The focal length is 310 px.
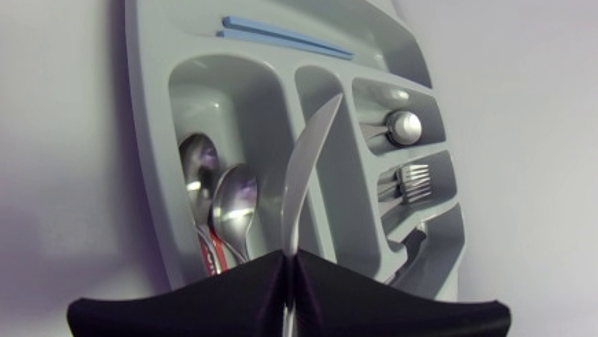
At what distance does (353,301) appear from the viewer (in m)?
0.05

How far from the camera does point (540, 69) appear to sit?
0.43 m

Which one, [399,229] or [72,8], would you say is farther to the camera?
[399,229]

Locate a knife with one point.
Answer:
(307,168)

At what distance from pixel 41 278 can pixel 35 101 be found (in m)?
0.07

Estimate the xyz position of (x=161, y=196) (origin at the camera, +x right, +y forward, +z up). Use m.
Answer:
(-0.045, 0.096, -0.009)

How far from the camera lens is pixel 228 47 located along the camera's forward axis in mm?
125

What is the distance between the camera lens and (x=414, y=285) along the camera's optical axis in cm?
26.0

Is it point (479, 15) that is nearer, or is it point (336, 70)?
point (336, 70)

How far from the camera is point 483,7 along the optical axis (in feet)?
1.55

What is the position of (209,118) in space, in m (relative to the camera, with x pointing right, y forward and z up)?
(-0.045, 0.152, 0.025)

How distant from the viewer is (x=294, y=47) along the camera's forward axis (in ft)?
0.73

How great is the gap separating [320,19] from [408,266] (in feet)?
0.84

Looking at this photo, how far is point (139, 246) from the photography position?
114mm

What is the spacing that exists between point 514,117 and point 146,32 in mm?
608

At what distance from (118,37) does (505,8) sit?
0.63m

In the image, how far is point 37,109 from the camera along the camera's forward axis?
0.09m

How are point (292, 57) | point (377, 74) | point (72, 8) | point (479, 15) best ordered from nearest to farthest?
1. point (72, 8)
2. point (292, 57)
3. point (377, 74)
4. point (479, 15)
